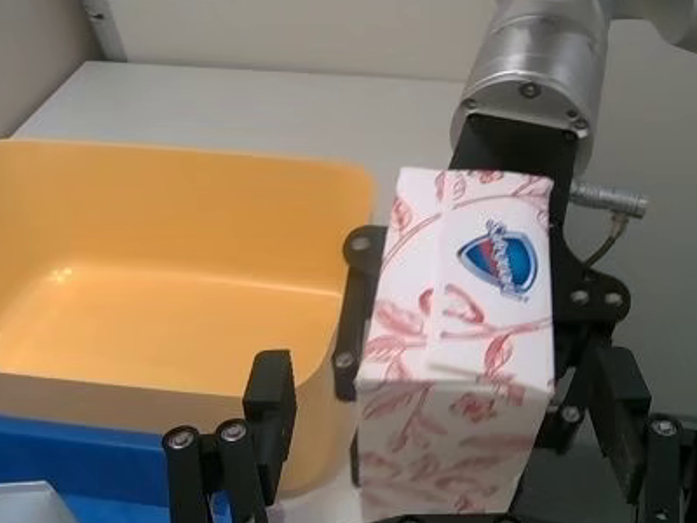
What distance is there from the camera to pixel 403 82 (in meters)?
0.772

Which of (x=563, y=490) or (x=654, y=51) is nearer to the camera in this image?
(x=654, y=51)

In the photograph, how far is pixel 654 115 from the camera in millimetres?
737

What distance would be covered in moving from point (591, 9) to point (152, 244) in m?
0.364

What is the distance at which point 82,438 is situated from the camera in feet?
1.211

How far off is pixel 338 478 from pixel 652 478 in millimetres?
312

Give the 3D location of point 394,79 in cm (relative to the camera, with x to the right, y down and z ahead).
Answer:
(5.3, -20.3, 77.5)

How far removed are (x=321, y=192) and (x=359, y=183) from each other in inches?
1.10

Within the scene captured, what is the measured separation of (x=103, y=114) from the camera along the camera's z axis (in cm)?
73.9

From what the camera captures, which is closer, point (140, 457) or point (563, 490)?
point (140, 457)

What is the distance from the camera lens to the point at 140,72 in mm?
805

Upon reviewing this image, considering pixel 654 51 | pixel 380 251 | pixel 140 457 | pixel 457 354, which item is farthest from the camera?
pixel 654 51

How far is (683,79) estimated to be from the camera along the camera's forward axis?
703mm

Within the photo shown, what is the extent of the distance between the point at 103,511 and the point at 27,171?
240 mm

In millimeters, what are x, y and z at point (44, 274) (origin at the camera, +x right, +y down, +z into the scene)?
(-228, 11, 540)

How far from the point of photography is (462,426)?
0.455ft

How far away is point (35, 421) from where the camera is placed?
37.8 centimetres

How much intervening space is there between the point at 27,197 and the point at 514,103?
386mm

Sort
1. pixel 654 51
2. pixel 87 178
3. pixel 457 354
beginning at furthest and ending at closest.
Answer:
pixel 654 51 → pixel 87 178 → pixel 457 354

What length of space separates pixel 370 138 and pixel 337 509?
39.5 cm

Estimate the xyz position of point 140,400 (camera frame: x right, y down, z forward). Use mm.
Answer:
(-100, 68, 342)

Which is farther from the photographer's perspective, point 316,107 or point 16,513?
point 316,107

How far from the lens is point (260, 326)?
50.3 cm
